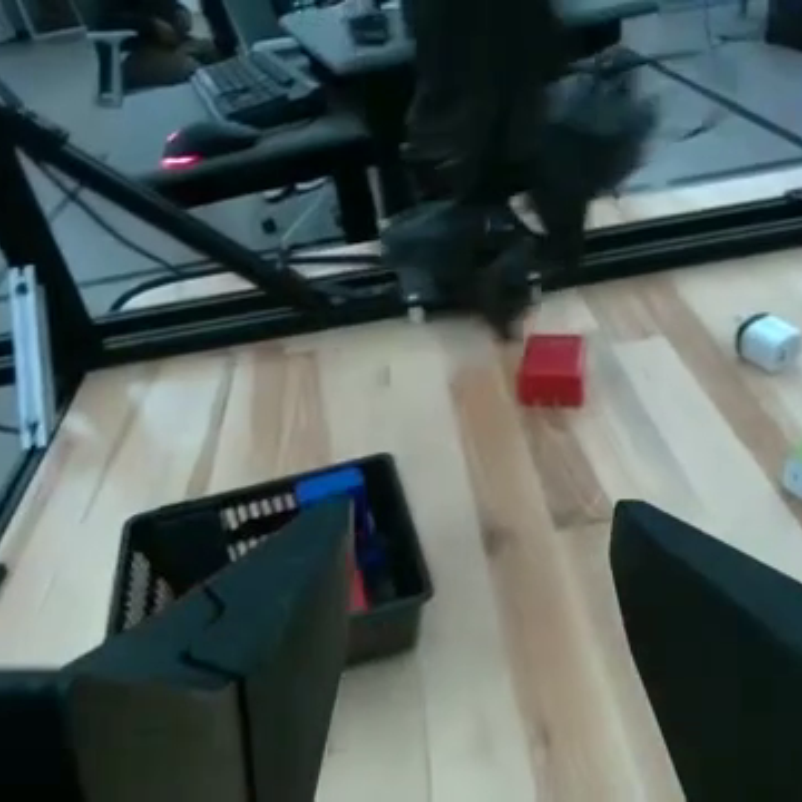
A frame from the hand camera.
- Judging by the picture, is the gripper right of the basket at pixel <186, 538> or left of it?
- Right
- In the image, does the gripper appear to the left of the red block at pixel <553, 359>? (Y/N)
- Y
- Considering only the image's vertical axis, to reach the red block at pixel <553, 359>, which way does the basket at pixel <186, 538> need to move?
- Up
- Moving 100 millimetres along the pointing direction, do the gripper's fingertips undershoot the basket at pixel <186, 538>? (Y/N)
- Y
